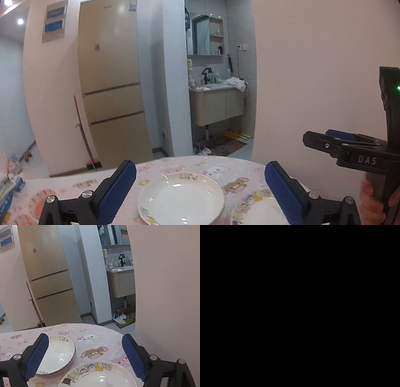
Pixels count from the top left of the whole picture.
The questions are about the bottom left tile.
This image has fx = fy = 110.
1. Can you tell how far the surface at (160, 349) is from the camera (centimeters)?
About 40.2 cm.
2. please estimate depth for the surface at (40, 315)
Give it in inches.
About 62.9 in.
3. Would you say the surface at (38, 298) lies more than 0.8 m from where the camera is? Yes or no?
Yes.
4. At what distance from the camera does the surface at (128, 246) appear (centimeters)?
About 182.8 cm.
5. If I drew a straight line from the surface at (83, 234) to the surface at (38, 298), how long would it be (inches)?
About 40.1 in.
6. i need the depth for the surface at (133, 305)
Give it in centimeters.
About 221.1 cm.
